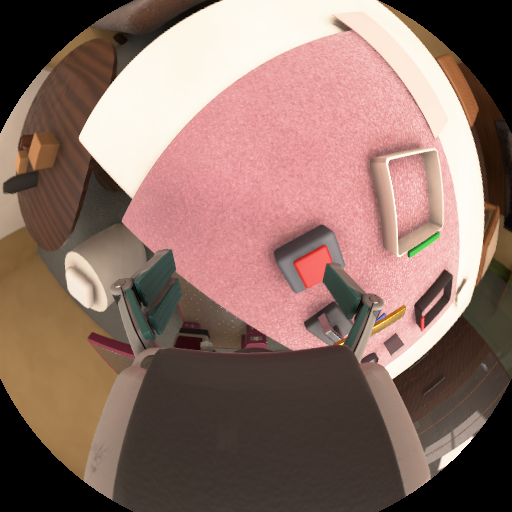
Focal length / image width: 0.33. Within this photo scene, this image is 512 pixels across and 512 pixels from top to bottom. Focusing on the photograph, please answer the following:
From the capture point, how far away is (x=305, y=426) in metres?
0.01

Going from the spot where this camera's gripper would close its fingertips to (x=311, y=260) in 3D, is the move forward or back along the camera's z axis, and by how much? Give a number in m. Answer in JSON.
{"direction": "forward", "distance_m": 0.057}

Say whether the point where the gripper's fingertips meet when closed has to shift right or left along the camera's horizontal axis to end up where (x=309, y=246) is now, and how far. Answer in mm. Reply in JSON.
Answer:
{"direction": "right", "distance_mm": 66}

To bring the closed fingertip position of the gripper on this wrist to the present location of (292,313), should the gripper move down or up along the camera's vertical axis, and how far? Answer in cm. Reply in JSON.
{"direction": "down", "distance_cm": 8.5}

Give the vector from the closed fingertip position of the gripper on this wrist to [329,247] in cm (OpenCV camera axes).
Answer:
(9.2, -2.4, 5.9)

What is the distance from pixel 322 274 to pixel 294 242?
54mm

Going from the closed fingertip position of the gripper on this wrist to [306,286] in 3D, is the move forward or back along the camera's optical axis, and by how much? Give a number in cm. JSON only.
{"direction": "forward", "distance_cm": 7.2}

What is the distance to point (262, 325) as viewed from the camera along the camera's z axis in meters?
0.29

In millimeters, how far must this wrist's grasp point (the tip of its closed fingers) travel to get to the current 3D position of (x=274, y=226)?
100

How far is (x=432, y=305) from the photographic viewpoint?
12.80 inches

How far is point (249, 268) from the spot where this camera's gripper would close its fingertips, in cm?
10.6

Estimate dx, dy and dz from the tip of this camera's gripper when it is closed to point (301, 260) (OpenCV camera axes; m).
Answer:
(0.055, -0.009, 0.057)

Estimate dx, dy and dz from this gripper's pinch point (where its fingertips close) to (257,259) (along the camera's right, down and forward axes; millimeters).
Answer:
(6, -9, 101)

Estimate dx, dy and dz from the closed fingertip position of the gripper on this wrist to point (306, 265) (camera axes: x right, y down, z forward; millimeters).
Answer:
(62, -3, 59)

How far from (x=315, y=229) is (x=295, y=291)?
0.278 ft

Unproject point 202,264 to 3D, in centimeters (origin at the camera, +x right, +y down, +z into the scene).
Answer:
(-7.5, 1.2, 23.3)

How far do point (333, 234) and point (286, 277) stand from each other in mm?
78

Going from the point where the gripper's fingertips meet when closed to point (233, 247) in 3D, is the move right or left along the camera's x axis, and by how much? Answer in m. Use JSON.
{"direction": "left", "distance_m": 0.026}

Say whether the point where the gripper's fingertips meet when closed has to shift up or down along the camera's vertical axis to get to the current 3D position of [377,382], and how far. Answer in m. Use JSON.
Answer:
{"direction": "down", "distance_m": 0.019}

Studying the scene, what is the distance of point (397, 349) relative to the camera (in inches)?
12.29
